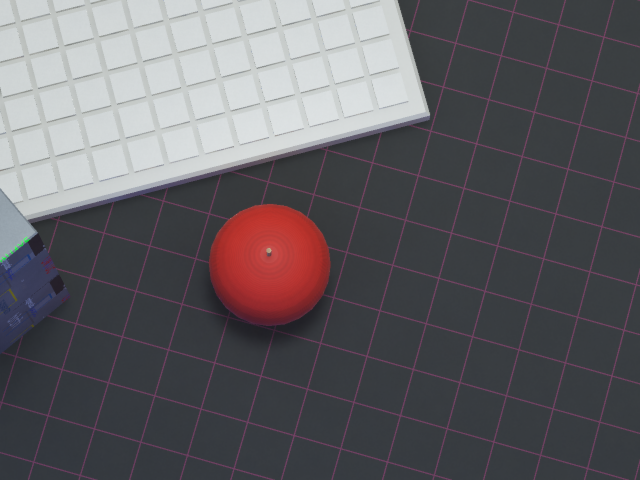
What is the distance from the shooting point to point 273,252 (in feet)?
4.234

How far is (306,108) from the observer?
1347mm

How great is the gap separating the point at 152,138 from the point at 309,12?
107 millimetres

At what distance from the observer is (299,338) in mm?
1341

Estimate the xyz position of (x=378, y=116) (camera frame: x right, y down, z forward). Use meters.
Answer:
(0.031, -0.065, 1.350)

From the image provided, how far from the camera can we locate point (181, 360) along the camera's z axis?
1.338 meters

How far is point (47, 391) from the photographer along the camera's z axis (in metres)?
1.334

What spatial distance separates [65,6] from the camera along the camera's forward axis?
1357 millimetres

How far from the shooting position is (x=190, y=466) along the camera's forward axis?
1.327 metres

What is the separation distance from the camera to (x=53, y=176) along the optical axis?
133.9 centimetres

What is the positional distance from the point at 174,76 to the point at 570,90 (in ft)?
0.694

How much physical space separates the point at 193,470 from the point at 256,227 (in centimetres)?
13.4

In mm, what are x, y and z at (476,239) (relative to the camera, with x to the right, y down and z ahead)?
(83, 0, 1352)

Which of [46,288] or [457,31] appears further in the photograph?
[457,31]

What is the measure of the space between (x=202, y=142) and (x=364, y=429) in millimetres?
173

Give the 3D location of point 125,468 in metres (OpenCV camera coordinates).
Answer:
(-0.101, 0.119, 1.327)

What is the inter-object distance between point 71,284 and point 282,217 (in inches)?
4.92

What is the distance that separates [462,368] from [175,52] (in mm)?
226

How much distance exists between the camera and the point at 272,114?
134.7 cm
